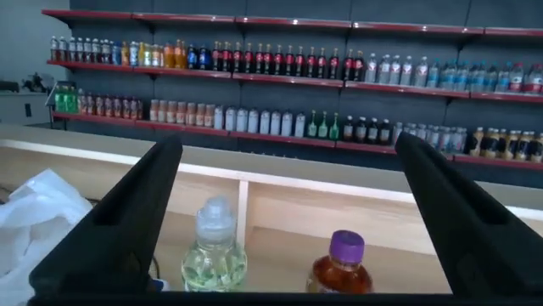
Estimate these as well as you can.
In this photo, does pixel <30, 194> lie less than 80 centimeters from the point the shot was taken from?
Yes

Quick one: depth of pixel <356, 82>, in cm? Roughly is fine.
182 centimeters

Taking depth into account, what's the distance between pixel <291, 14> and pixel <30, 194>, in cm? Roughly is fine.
192 centimeters

